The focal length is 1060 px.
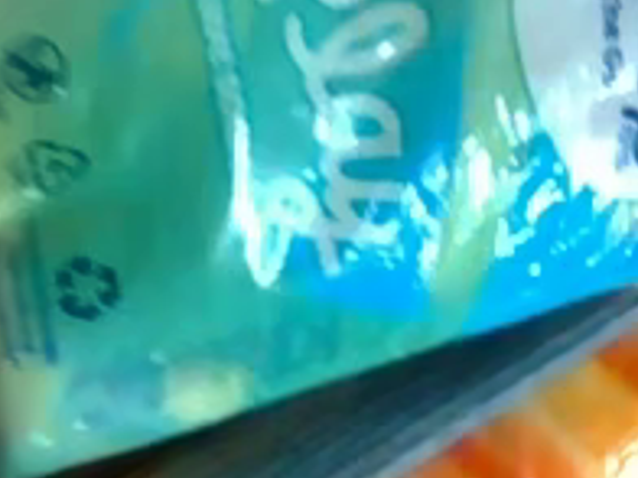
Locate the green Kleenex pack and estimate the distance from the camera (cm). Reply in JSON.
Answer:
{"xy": [288, 89], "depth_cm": 8.2}

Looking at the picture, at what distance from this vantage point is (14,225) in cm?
7.7

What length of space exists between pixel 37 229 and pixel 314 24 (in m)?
0.026

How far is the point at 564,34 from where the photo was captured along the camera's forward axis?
9.2cm

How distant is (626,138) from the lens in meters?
0.097

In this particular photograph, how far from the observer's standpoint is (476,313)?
0.096 m

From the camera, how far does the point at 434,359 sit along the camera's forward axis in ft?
0.349

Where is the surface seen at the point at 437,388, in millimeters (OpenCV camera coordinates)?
(11, 15, 103)

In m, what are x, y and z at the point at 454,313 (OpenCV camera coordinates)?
(0.012, 0.007, 0.094)

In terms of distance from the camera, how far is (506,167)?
0.091 m

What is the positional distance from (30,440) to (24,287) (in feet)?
0.042

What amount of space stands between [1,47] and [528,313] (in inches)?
2.09

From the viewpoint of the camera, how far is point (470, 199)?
0.091 metres

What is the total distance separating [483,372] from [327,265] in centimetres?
2.6

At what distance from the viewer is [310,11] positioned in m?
0.083
